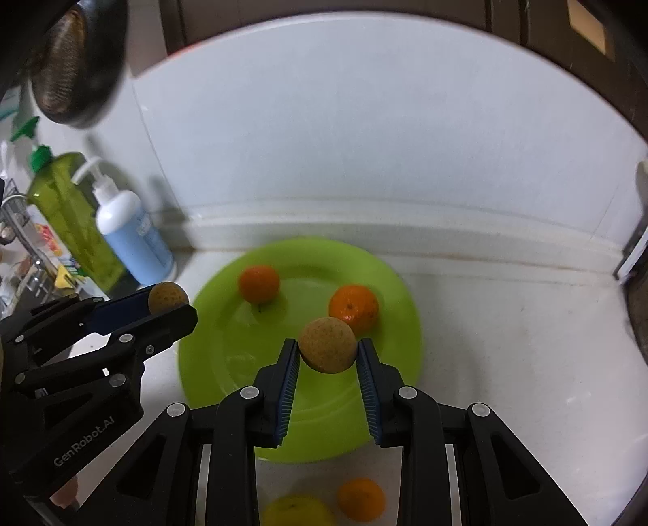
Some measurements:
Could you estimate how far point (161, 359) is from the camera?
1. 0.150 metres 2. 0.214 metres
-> 2.
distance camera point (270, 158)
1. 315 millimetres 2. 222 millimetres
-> 2.
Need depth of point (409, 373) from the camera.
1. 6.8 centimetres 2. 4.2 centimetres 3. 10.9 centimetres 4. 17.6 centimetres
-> 4.
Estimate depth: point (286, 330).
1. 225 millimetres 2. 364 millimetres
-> 1.
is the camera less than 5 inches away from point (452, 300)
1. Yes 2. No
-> 2.
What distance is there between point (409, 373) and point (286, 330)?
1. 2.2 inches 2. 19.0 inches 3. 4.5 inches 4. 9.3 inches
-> 3.
